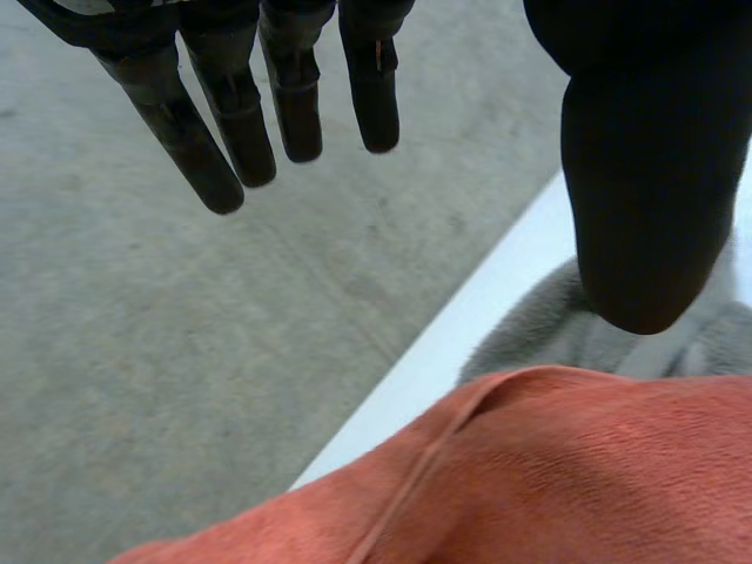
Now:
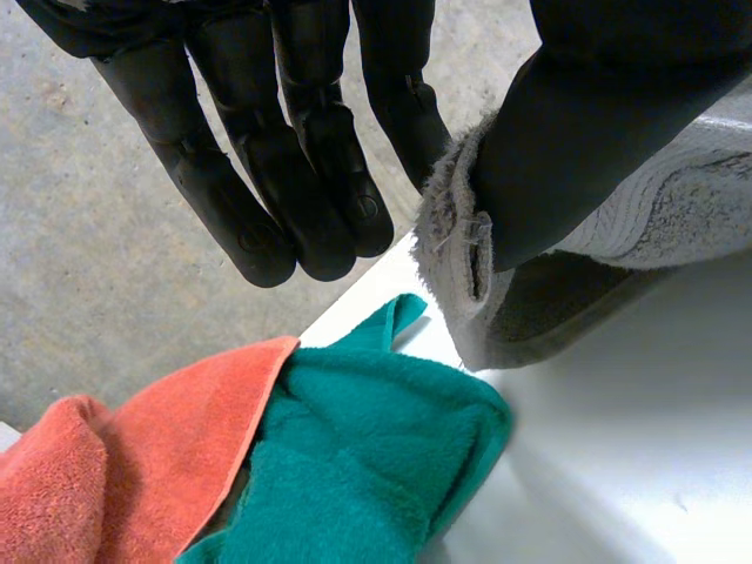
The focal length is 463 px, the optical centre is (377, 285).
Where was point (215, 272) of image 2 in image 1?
[155, 445]
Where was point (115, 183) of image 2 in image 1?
[26, 345]
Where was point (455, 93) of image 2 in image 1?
[423, 221]
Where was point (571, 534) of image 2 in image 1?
out of view
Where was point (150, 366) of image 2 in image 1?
out of view
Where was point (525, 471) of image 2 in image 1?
out of view
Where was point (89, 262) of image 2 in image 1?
out of view
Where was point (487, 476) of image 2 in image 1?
out of view
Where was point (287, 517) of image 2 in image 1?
out of view
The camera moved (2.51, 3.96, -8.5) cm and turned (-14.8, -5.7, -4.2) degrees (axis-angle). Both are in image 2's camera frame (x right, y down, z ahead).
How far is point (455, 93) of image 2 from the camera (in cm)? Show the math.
Match in image 1: (423, 221)
Lens distortion: small
Without the rotation = (423, 221) rotated by (14.8, 5.7, 4.2) degrees = (485, 95)
Shift in x = 485 - 455 = 30 px
Pixels from centre = 485 - 377 = 108 px
Depth = (focal length * move right - pixels from centre * move ahead) / shift = (463 * 2.51 - 108 * (-8.5)) / 30 = (1162.13 - (-918)) / 30 = 2080.13 / 30 = 69.3 cm
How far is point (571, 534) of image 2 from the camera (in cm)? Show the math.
Match in image 1: out of view, so can't triangulate
Depth ~ 22.1 cm
